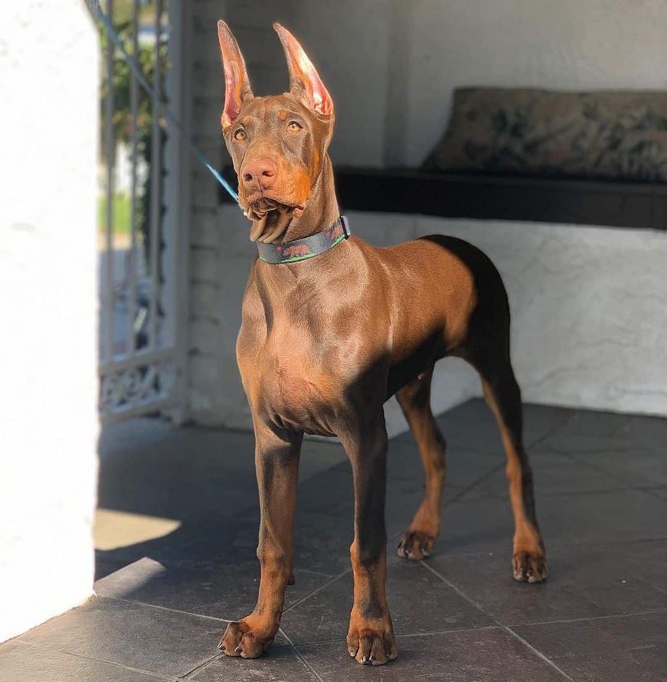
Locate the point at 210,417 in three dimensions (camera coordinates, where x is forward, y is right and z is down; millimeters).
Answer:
(6664, -731, 455)

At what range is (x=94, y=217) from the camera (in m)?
2.88

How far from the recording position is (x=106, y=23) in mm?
2959

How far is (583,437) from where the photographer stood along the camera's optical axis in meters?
5.10

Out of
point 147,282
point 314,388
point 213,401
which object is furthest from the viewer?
point 147,282

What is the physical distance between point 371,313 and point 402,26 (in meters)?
4.42

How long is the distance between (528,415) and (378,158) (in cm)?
187

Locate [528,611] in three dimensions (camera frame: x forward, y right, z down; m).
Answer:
(2.95, 0.51, 0.71)

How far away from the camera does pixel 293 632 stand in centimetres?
278

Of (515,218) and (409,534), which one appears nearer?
(409,534)

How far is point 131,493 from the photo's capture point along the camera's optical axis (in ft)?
18.1

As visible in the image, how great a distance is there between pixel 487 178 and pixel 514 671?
3812mm

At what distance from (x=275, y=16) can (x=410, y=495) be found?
10.8ft

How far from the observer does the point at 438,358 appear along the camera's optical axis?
3004 millimetres

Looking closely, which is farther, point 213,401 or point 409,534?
point 213,401

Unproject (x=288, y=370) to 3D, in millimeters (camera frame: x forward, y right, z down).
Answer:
(2461, -100, 66)

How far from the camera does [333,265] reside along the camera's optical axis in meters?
2.48

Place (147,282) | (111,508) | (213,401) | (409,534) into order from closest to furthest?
(409,534) → (111,508) → (213,401) → (147,282)

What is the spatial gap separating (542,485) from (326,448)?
82.7 inches

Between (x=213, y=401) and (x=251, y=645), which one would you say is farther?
(x=213, y=401)

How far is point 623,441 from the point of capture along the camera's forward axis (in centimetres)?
502

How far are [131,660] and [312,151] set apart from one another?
4.10ft

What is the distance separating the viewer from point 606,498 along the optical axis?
13.4 ft
